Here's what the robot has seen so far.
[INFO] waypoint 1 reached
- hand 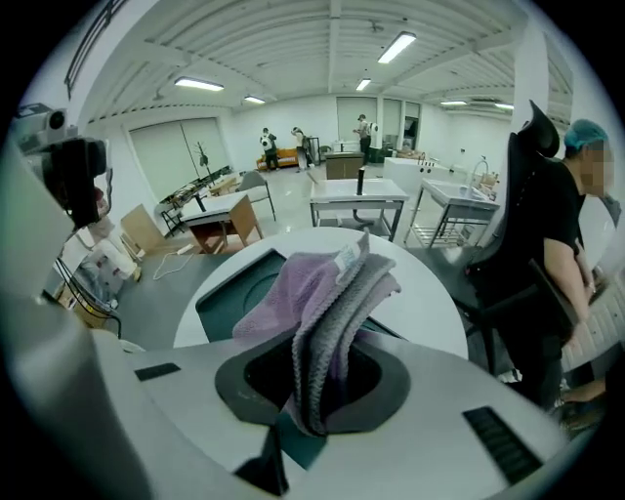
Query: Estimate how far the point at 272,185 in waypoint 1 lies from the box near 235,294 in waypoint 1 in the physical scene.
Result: 4.19 meters
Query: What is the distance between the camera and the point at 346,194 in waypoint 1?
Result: 0.97 meters
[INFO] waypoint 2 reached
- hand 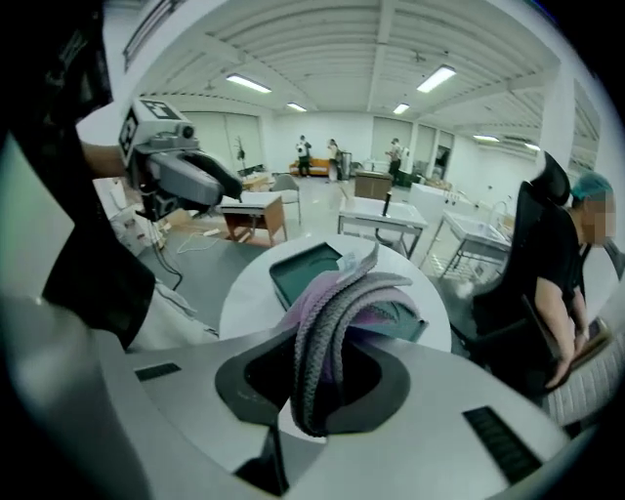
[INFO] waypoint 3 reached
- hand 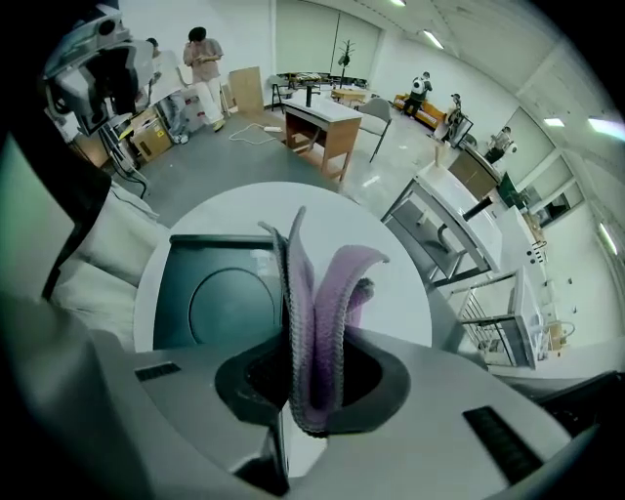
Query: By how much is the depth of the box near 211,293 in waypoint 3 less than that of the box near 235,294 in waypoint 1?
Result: 0.05 meters
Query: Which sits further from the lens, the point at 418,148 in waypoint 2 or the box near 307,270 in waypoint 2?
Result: The point at 418,148 in waypoint 2
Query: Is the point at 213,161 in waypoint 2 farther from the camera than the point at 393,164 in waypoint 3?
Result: No
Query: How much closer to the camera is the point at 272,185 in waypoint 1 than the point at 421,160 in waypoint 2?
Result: 0.86 meters
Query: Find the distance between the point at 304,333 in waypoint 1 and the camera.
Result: 0.08 meters
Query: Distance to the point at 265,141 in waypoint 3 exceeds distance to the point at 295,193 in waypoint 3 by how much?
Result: 1.12 meters
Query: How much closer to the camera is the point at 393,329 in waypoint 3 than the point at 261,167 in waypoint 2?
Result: 5.10 meters
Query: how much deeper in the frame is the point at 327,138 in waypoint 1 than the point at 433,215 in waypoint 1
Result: 2.53 meters
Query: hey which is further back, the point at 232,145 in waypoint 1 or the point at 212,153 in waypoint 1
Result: The point at 232,145 in waypoint 1
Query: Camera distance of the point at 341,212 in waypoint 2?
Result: 1.10 meters
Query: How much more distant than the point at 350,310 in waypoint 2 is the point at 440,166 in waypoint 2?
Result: 4.41 meters
